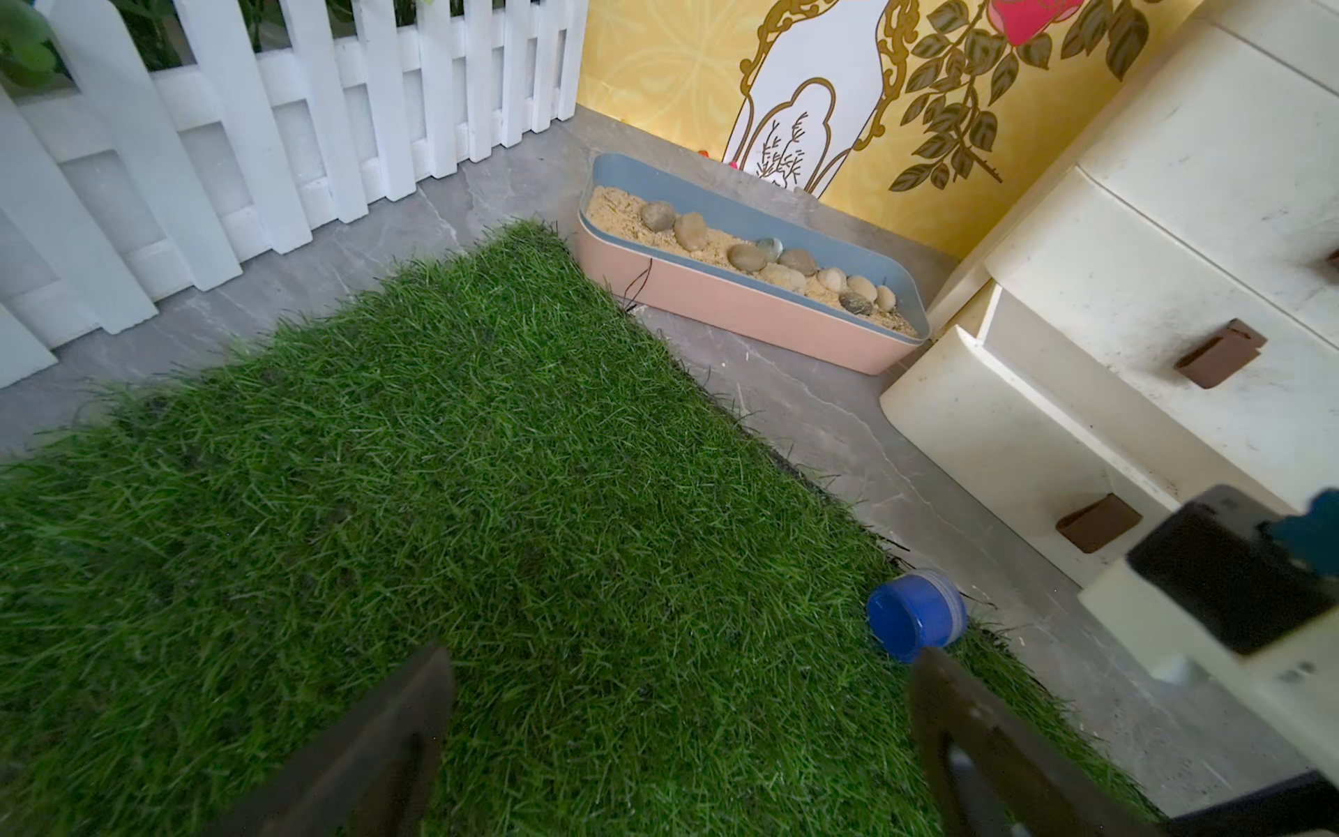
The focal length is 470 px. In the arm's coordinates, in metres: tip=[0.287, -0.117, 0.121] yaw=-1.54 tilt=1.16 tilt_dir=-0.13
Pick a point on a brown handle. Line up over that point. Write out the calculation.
Brown handle: at (1090, 527)
Where the gripper would land: (576, 725)
Gap right in the picture: about 0.296 m
Gap up in the picture: about 0.100 m
Picture right, in the arm's axes = (cos(yaw), sin(yaw)) = (cos(-1.54), sin(-1.54)) = (0.031, -1.000)
Picture up, in the arm's axes = (-sin(yaw), cos(yaw)) = (1.000, 0.031)
Move = gap right * picture right + gap up * picture up = 0.296 * (0.031, -1.000) + 0.100 * (1.000, 0.031) = (0.109, -0.293) m
Goal = tip + move = (0.287, -0.117) + (0.109, -0.293) = (0.396, -0.410) m
Length of the move = sqrt(0.109^2 + (-0.293)^2) = 0.313 m
Lined up before moving (within 0.02 m)? 0.313 >= 0.02, so no
